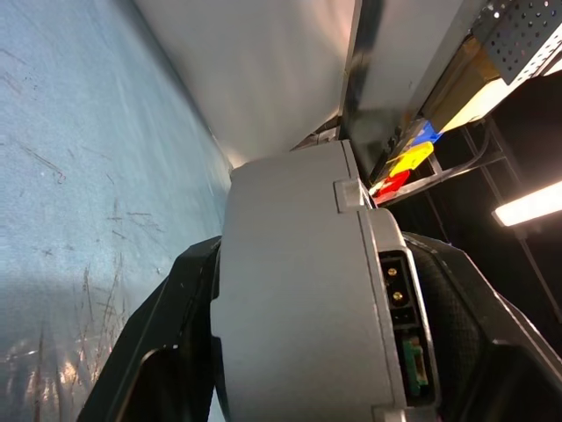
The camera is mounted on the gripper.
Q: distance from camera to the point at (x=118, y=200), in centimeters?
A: About 23.5 centimeters.
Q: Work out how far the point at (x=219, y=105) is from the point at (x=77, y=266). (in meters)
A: About 0.672 meters.
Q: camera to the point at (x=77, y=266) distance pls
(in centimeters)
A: About 16.6 centimeters.
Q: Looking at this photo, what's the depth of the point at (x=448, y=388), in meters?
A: About 0.063 meters.
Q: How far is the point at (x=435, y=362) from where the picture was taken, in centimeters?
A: About 6.3 centimeters.
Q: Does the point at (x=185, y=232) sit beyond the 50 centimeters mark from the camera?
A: No.
